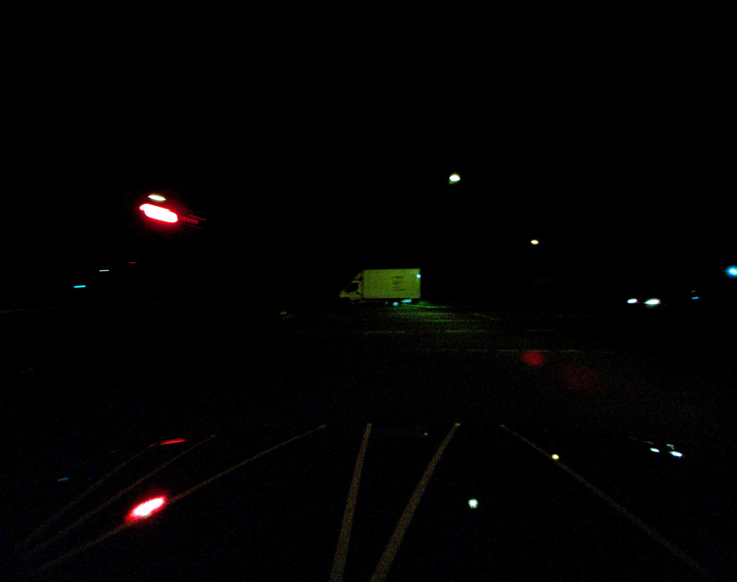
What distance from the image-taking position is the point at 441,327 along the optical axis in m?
10.1

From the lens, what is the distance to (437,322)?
11417mm

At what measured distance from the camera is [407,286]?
20.2m

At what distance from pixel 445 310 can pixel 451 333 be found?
24.5ft

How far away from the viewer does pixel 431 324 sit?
10853mm

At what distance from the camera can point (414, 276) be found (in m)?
20.0

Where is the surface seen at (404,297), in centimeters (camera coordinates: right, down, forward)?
(277, 32, 2069)

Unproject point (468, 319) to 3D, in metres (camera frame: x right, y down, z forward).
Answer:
(4.78, 1.23, 12.51)

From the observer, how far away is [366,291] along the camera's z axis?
2046 cm

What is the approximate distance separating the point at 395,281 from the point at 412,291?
59.1 inches

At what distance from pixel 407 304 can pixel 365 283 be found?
3.76 metres

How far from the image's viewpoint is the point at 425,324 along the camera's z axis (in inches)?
436

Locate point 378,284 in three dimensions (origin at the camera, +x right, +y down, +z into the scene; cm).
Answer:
(65, -77, 2116)

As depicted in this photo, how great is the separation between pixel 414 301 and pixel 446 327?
36.6ft

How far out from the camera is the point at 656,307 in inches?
563

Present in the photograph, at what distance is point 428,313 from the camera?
14.6 metres
